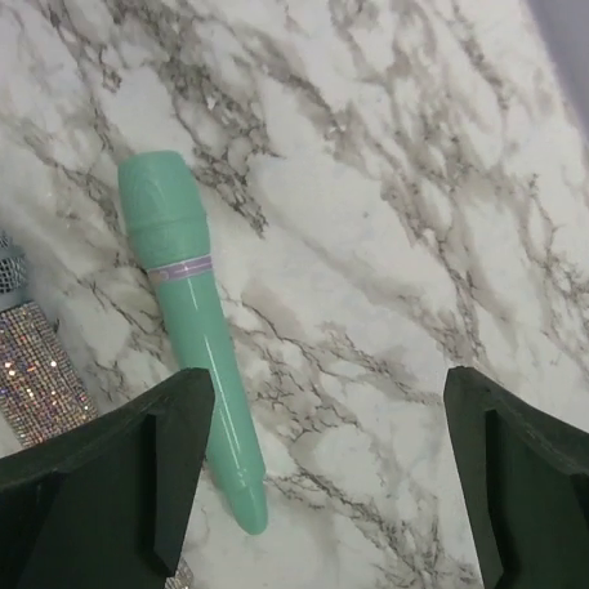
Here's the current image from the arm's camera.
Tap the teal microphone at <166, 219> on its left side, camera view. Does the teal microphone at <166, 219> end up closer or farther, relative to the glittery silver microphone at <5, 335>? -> farther
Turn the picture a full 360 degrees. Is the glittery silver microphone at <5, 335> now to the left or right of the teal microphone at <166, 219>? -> left
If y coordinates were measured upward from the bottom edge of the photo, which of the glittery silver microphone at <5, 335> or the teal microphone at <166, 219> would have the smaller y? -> the glittery silver microphone
